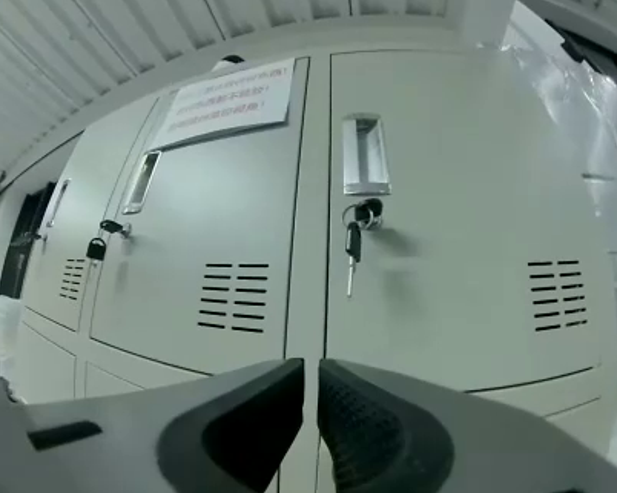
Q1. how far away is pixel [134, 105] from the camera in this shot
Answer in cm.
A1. ~37.8 cm

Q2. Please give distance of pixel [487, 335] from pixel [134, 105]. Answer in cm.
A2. ~66.3 cm

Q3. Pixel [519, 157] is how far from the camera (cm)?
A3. ~18.4 cm

